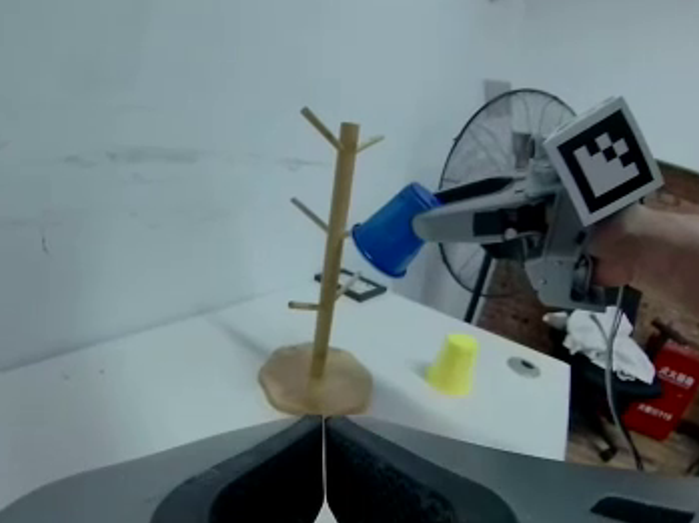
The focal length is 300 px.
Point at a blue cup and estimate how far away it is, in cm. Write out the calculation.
Location: (385, 237)
Edges: (369, 260), (434, 195)
Size in the image = sqrt((434 - 369)^2 + (260 - 195)^2) = 92 px
True size ≈ 8.6 cm
Depth = focal length * true size / size in the image = 300 * 8.6 / 92 = 28.0 cm
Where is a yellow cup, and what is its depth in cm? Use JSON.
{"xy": [449, 375], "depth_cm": 42.0}
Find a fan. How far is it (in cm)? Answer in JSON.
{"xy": [501, 137], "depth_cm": 91.3}
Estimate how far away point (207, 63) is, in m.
0.413
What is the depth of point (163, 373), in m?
0.388
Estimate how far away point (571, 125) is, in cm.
14.8
